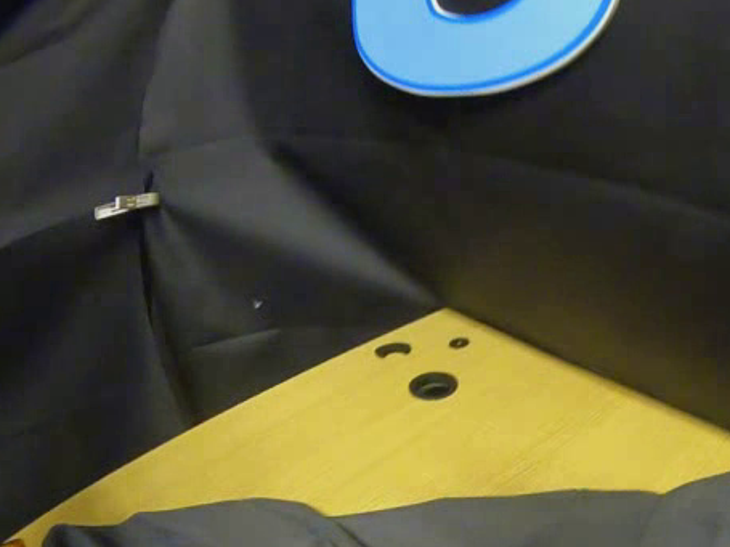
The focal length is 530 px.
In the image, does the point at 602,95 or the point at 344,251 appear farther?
the point at 344,251

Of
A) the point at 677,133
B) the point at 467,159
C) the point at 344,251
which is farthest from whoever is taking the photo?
the point at 344,251

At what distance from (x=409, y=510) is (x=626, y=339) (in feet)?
0.861

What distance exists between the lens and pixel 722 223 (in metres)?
0.273

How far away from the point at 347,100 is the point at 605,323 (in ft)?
1.296

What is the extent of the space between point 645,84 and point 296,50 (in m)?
0.457

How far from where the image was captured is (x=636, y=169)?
0.313 meters

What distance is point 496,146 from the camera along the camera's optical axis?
16.35 inches

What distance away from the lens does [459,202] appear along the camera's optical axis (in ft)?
1.671

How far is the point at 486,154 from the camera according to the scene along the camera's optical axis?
1.418ft

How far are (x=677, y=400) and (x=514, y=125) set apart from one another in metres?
0.328

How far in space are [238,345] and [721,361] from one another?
0.770 metres

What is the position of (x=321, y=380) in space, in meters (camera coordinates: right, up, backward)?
(-0.054, -0.134, -0.589)

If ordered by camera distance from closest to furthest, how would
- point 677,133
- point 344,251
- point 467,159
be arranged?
point 677,133 < point 467,159 < point 344,251

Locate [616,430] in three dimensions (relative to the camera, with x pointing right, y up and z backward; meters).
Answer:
(0.226, -0.164, -0.407)

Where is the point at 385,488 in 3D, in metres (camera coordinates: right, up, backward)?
(0.007, -0.197, -0.398)

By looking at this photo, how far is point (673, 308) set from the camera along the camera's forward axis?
349 mm

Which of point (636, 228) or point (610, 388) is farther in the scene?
point (610, 388)

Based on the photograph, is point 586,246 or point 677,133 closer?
point 677,133

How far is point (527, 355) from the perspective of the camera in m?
0.567

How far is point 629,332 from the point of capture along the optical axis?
0.412m

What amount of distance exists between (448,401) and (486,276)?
16.0cm

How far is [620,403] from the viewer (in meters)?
0.445
